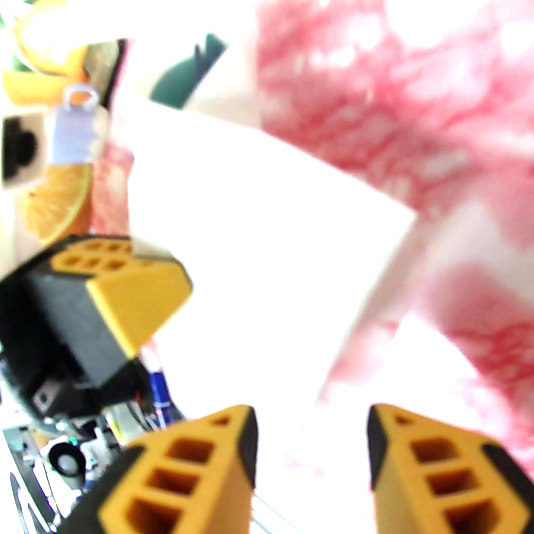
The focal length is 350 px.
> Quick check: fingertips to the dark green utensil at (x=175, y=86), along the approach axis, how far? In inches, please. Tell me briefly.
Looks like 3.2 in.
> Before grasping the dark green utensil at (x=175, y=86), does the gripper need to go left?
Yes
